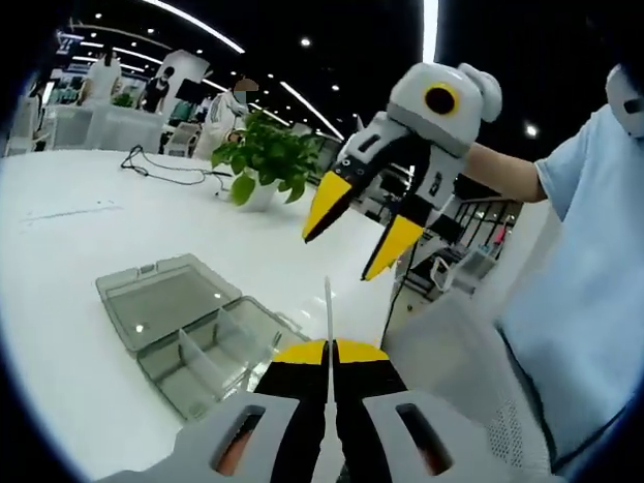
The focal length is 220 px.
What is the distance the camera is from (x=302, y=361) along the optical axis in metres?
0.083

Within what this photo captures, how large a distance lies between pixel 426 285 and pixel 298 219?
258.3 cm

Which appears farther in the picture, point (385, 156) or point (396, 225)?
point (385, 156)

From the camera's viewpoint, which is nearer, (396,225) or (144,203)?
(396,225)

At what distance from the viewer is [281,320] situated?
23.7 centimetres

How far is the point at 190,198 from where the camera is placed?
537 mm

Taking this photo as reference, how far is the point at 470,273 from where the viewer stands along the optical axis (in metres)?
1.844

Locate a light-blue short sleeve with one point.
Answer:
(603, 151)

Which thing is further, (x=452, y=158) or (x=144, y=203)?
(x=144, y=203)

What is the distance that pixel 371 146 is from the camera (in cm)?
15.4

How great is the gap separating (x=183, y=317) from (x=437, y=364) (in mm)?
319

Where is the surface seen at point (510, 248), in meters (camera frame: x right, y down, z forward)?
(2.091, 0.079, 1.756)

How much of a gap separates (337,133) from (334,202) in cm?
586.2

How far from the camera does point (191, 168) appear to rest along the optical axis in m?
0.823

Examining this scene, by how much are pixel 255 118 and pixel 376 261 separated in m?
0.665

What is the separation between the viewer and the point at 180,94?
2329 mm

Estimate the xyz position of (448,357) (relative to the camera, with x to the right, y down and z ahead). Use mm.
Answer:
(168, 156, 226)

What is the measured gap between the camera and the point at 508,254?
1714mm
